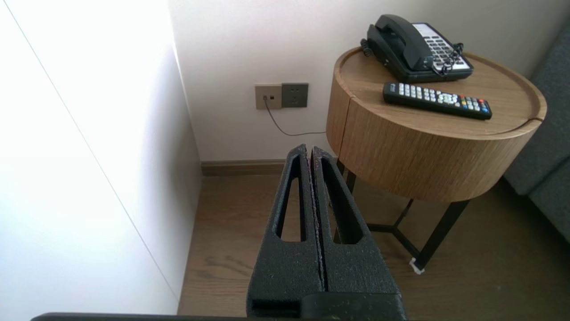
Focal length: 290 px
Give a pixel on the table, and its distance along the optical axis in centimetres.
column 427, row 152, 46.9 cm

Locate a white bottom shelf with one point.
not in view

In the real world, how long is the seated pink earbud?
not in the image

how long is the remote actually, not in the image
about 17.8 cm

